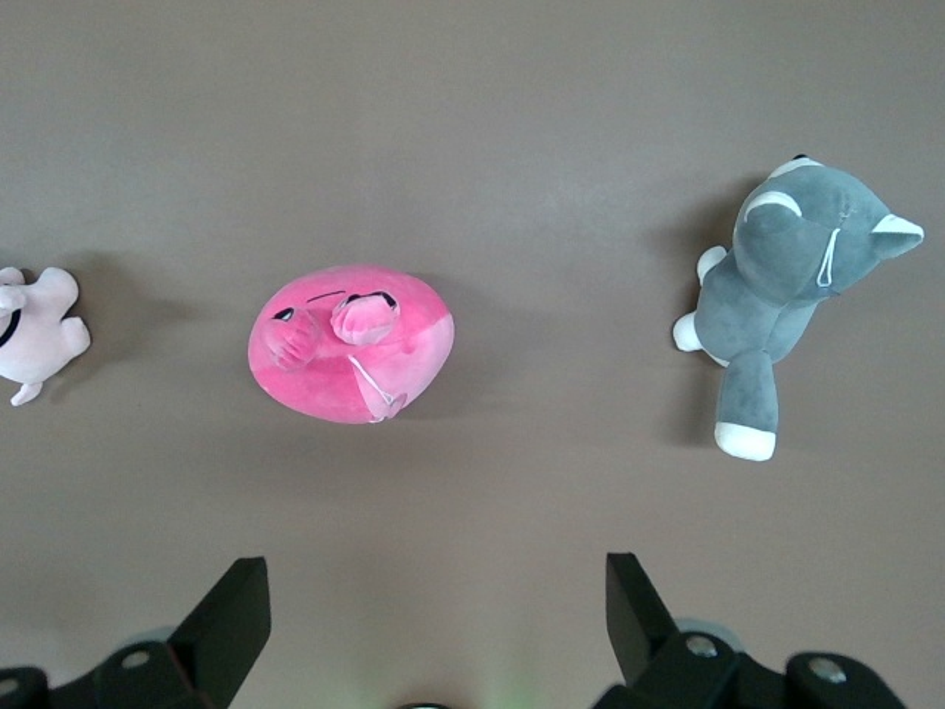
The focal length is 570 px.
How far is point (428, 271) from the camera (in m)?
0.599
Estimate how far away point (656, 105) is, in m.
0.565
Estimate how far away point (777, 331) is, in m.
0.509
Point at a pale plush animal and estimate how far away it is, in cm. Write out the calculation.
Position in the image: (40, 343)
Edge pixels: (45, 271), (45, 380)
Size in the image = 380 - 271 = 109 px
Actual size ≈ 11.3 cm
Depth = focal length × actual size / size in the image = 570 × 11.3 / 109 = 59.1 cm
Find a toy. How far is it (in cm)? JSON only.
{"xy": [812, 229], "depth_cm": 43.9}
